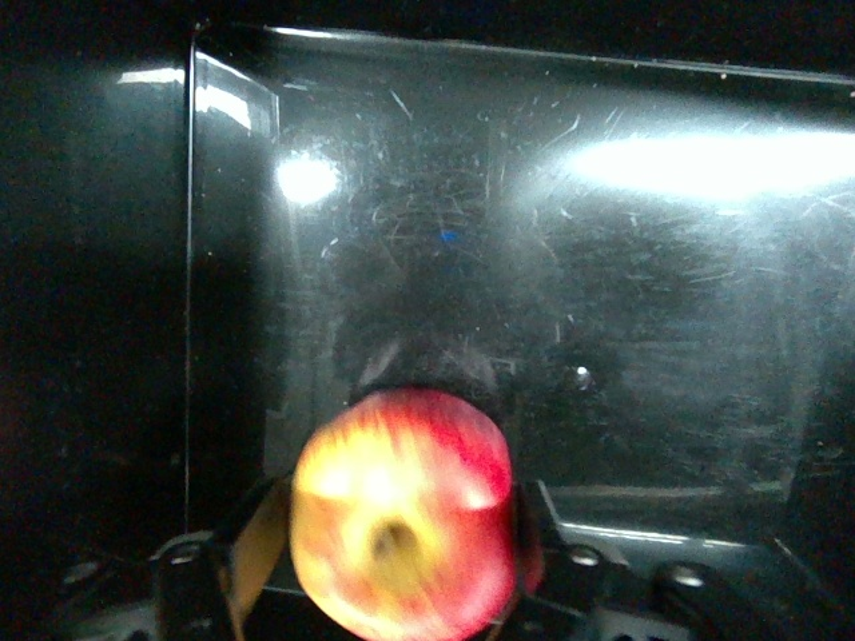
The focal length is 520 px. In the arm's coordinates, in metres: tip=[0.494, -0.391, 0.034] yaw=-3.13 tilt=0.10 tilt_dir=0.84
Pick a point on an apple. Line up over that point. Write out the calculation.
Apple: pixel (402, 540)
Going straight down, the gripper lands at: (399, 521)
Offset right in the picture ≈ 0.005 m
Offset up in the picture ≈ 0.012 m (as if seen from straight overhead; perspective puts the point's pixel below the landing spot)
Picture right, in the arm's axes = (cos(yaw), sin(yaw)) = (cos(-3.13), sin(-3.13)) = (-1.000, -0.012)
Picture up, in the arm's axes = (-sin(yaw), cos(yaw)) = (0.012, -1.000)
Move = offset right * picture right + offset up * picture up = 0.005 * (-1.000, -0.012) + 0.012 * (0.012, -1.000) = (-0.005, -0.012) m
Goal = tip + move = (0.494, -0.391) + (-0.005, -0.012) = (0.489, -0.403) m
Length of the move = sqrt((-0.005)^2 + (-0.012)^2) = 0.013 m
Lined up before the move (within 0.02 m)? 0.013 < 0.02, so yes
